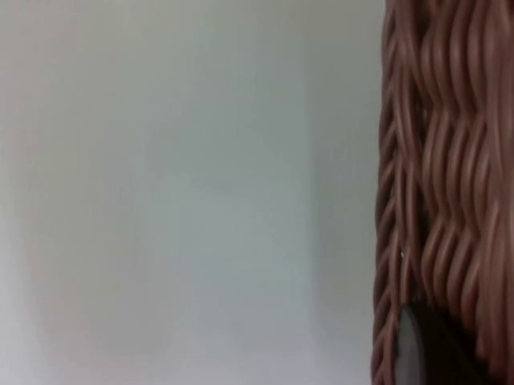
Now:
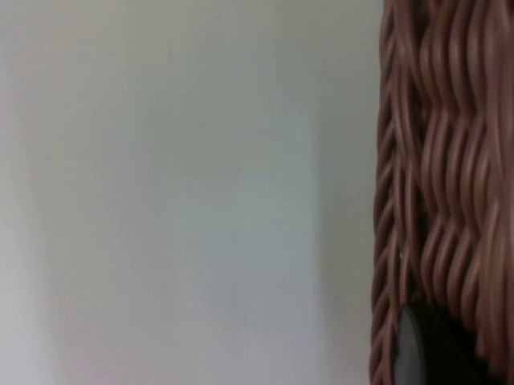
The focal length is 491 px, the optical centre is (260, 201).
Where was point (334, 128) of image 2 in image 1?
[320, 300]
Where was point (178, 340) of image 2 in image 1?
out of view
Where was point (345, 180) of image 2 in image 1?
[331, 342]
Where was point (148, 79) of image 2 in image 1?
[161, 282]
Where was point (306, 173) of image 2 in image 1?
[296, 341]
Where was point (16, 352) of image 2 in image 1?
out of view
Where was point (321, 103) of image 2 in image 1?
[308, 281]
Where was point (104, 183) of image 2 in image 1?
[122, 373]
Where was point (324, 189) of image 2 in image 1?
[312, 352]
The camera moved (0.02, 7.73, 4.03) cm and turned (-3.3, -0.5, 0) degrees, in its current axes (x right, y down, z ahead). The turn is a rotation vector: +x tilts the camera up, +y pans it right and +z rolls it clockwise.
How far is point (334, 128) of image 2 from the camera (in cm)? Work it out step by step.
Same point in image 1: (320, 300)
Lens distortion: small
Corrected for the turn = (320, 300) rotated by (3.3, 0.5, 0) degrees = (324, 271)
Disparity in y = 271 - 128 = 143 px
Pixels from centre = 271 - 201 = 70 px
Depth = (focal length * move down - pixels from centre * move ahead) / disparity = (491 * 7.73 - 70 * 4.03) / 143 = (3795.43 - 282.1) / 143 = 3513.33 / 143 = 24.6 cm
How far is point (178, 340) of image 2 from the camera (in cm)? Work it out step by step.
Same point in image 1: out of view, so can't triangulate
Depth ≈ 23.4 cm
